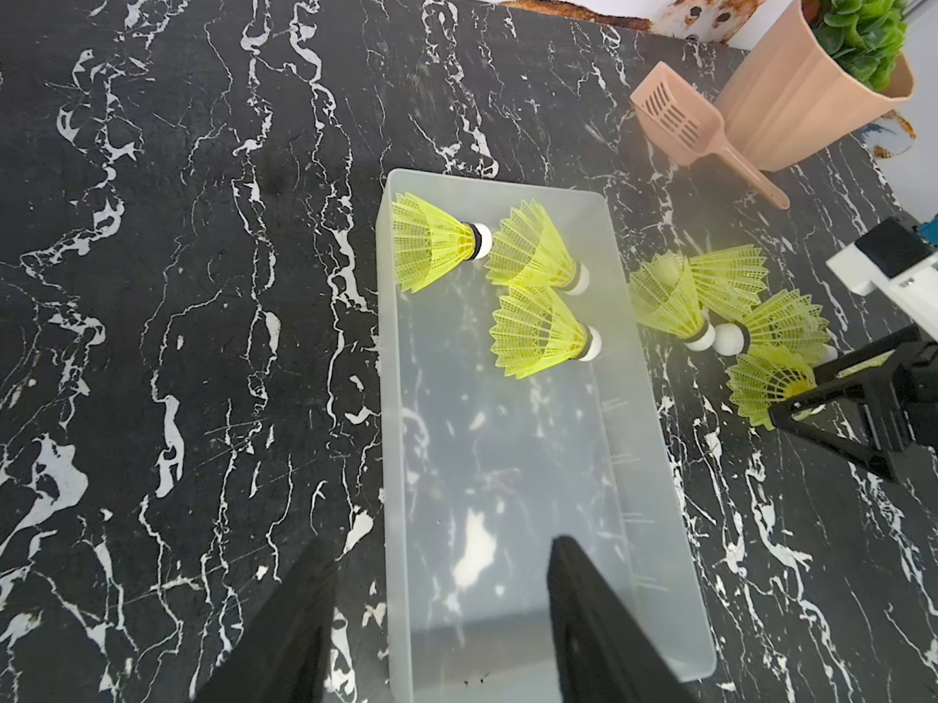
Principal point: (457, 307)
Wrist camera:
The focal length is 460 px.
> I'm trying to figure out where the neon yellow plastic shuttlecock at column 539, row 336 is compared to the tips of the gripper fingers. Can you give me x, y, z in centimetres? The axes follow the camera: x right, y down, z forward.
(6.2, -3.0, 20.8)
